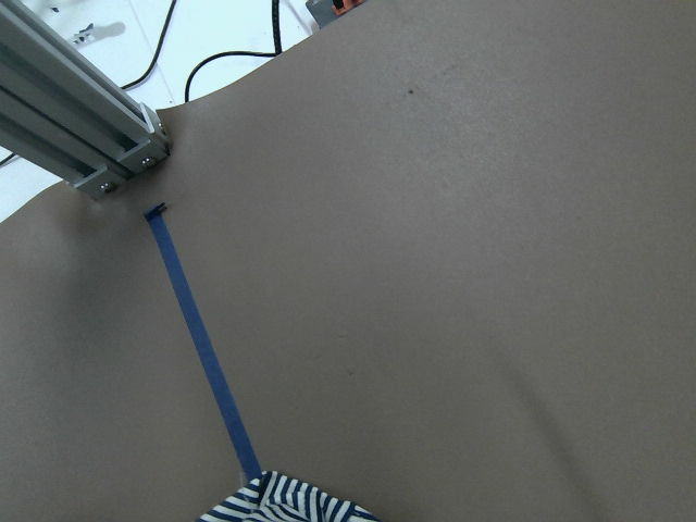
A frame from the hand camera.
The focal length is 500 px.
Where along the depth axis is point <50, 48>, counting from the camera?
24.7 cm.

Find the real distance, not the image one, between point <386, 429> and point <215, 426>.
10.0 cm.

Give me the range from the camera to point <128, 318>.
32.2 cm.

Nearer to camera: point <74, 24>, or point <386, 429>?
Point <386, 429>.

